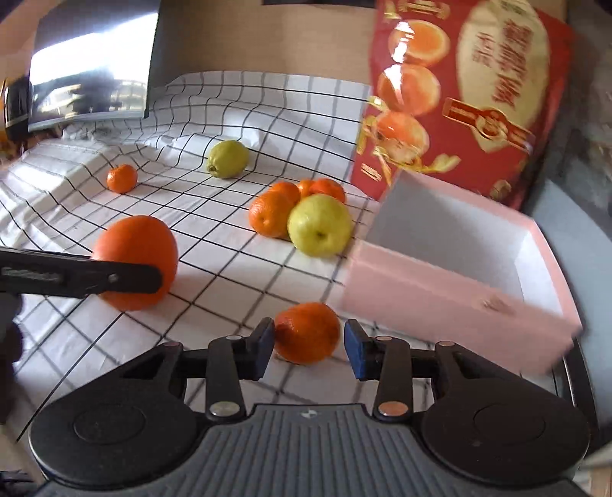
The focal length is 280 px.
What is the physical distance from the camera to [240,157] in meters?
0.39

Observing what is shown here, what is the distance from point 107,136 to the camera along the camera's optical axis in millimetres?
522

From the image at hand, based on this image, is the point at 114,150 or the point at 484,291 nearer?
the point at 484,291

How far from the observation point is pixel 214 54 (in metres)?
0.44

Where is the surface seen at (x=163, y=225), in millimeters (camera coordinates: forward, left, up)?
(192, 109, 24)

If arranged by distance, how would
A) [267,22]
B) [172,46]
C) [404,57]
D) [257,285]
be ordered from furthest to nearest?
[172,46]
[267,22]
[404,57]
[257,285]

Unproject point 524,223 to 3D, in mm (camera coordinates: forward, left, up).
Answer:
(286, -274, 45)

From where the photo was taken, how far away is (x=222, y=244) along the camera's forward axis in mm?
281

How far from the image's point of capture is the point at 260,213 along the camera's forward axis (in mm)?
275

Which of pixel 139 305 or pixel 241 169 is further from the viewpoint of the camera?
pixel 241 169

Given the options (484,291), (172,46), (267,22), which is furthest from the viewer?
(172,46)

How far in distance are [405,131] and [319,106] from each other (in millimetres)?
183

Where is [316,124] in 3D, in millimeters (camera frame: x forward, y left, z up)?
(456, -12, 232)

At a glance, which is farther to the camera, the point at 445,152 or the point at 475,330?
the point at 445,152

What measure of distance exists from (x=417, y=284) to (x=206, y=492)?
17.8cm

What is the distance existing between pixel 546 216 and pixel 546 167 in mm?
76

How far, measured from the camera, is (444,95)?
0.27 meters

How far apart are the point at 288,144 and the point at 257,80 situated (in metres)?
0.16

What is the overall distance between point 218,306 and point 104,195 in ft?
1.00

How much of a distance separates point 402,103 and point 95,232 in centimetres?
41.5

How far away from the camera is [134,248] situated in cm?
16.5

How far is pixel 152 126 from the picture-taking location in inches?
19.70

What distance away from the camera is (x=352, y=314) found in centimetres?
22.5
